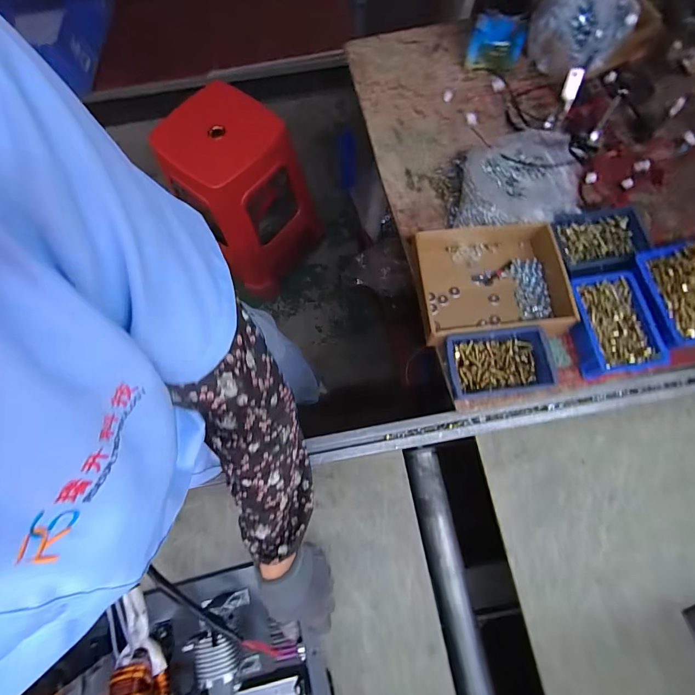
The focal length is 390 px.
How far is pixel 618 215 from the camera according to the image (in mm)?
627

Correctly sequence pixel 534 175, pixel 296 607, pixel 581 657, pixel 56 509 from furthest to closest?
pixel 534 175, pixel 581 657, pixel 296 607, pixel 56 509

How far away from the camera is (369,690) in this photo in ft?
1.640

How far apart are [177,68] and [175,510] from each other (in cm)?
196.9

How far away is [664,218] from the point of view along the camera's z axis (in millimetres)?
680

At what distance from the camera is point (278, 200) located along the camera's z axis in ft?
4.113

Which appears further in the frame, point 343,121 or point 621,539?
point 343,121

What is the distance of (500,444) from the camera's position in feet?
1.922

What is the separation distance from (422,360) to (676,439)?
2.033 ft

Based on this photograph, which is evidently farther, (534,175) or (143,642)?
(534,175)

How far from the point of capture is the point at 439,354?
0.605 metres

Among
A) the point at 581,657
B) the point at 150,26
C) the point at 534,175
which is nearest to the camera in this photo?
the point at 581,657

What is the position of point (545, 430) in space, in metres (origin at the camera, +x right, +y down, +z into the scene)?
(0.301, 0.127, 0.593)

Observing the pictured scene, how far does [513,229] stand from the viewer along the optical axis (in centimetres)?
62.8

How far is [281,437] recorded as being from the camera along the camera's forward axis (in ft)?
1.168

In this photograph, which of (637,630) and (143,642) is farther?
(637,630)

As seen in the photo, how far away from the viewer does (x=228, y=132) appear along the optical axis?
40.64 inches

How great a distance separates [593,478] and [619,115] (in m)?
0.673

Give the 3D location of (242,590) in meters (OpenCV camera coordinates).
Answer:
(-0.144, 0.333, 0.532)

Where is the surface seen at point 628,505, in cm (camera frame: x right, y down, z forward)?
(39.7, 22.3, 54.9)

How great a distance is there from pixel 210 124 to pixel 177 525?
982 mm

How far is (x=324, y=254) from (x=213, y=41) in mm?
1003

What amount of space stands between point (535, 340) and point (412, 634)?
44.4 centimetres
